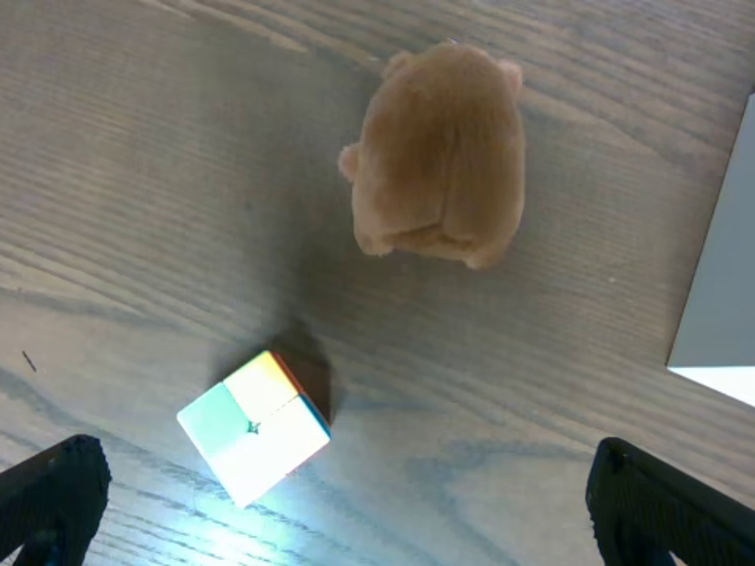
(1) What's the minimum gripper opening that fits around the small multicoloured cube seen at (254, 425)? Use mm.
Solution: 50 millimeters
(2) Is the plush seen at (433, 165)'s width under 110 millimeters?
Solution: yep
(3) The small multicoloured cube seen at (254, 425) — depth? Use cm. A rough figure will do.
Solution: 22 centimeters
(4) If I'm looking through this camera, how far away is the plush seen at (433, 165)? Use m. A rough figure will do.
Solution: 0.22 meters
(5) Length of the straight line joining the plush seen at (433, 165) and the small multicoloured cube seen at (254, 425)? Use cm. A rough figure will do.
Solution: 14 centimeters
